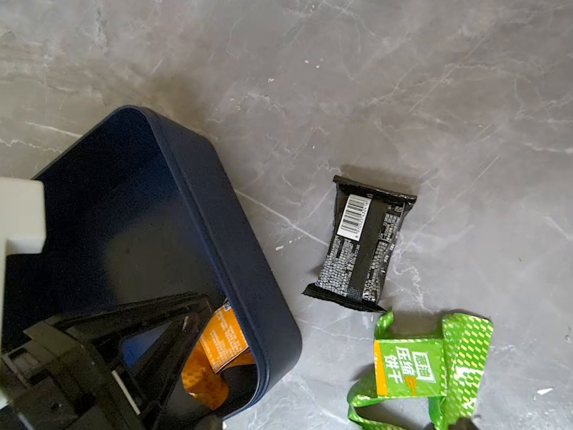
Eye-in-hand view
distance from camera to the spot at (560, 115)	186 mm
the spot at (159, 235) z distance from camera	278 mm
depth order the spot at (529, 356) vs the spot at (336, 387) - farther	The spot at (336, 387)
